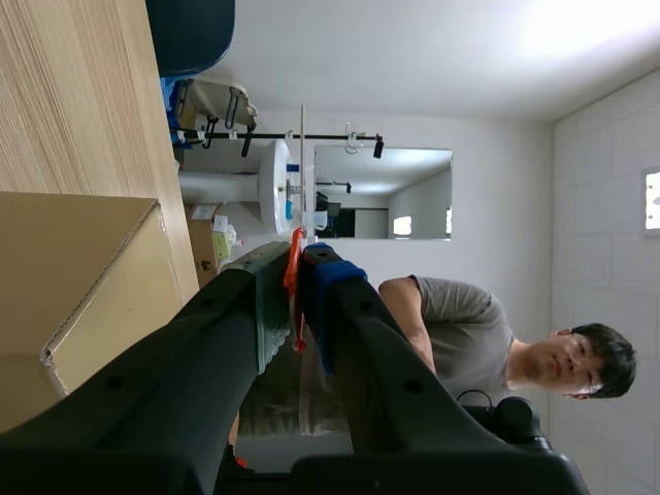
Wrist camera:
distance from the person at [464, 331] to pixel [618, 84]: 177 centimetres
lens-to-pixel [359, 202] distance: 271 centimetres
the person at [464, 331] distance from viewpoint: 99 centimetres
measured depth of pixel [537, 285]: 255 centimetres
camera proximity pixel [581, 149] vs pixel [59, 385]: Pixel [59, 385]
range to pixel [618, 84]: 197 centimetres
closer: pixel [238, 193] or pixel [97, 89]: Pixel [97, 89]
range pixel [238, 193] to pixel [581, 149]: 198 centimetres
